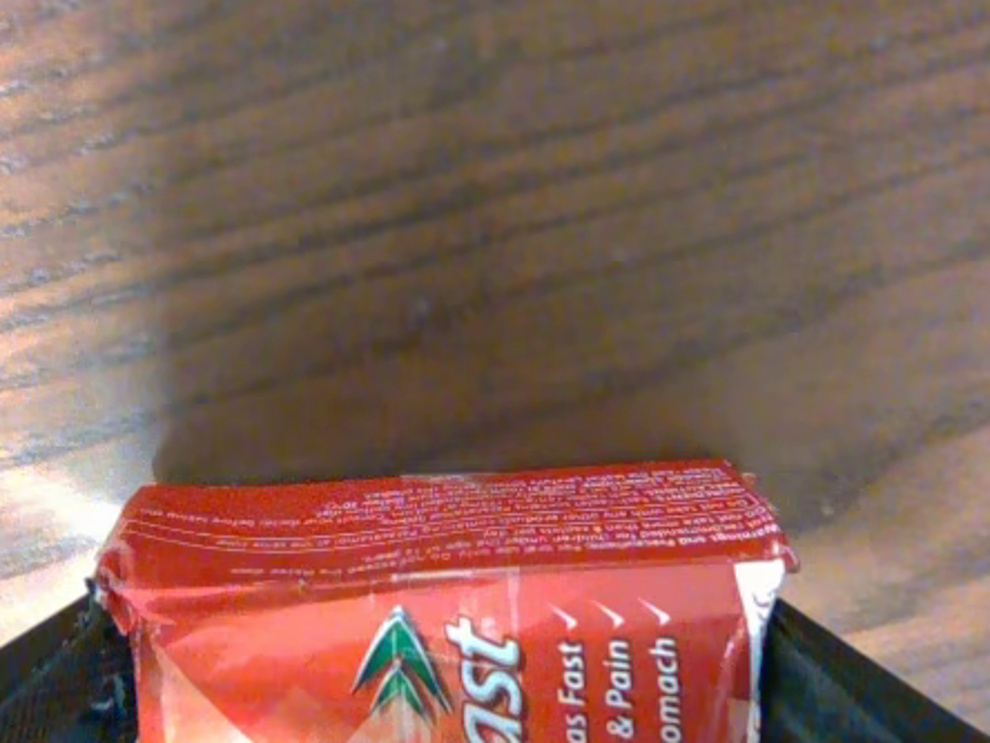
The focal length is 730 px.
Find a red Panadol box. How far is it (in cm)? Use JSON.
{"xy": [473, 625], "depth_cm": 7.9}
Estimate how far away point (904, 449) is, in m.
0.109
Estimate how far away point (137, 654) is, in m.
0.080
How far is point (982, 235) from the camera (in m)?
0.102
